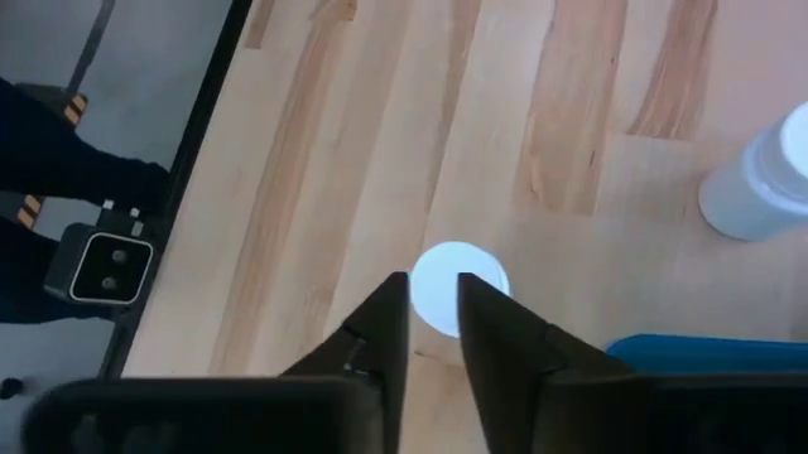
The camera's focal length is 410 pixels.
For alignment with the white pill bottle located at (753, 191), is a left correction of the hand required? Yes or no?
No
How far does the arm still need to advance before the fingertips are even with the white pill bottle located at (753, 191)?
57 mm
